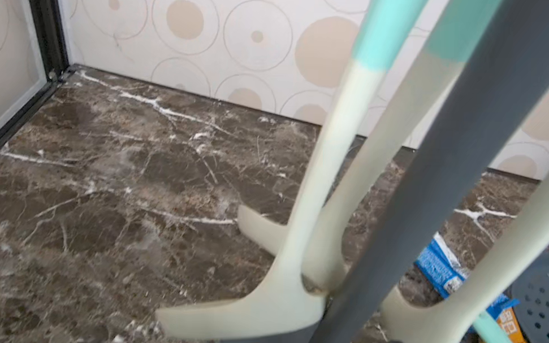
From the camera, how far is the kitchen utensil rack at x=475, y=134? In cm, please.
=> Somewhere near 10.9 cm.
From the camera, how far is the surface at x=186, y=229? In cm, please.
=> Somewhere near 42.3 cm.
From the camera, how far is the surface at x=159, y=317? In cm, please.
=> Somewhere near 20.7 cm.
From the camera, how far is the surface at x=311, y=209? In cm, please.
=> Somewhere near 15.7 cm.
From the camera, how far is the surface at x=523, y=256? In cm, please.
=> Somewhere near 14.1 cm.
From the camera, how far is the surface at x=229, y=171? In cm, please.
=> Somewhere near 49.4 cm.
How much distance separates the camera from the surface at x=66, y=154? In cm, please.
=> It's about 45.4 cm away.
